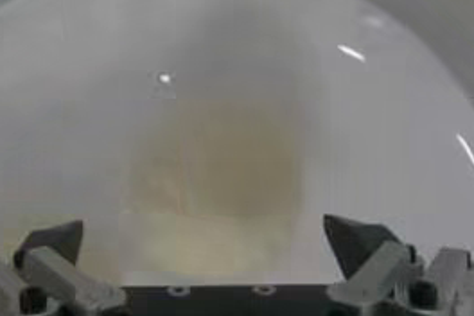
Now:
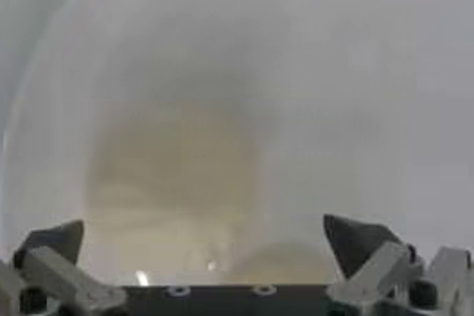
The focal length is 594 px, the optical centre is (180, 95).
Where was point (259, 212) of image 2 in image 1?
out of view
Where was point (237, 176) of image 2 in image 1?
hidden
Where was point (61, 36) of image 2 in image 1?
out of view
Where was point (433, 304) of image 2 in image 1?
on the gripper
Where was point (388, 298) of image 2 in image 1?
on the gripper
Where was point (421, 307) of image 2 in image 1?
on the gripper
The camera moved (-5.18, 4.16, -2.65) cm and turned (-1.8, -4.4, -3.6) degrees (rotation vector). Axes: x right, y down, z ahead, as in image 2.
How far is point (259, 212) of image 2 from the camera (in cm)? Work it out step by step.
In image 1: out of view, so can't triangulate
Depth ≈ 29.8 cm
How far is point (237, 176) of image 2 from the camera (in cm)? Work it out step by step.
In image 1: hidden, so can't triangulate
Depth ≈ 29.4 cm
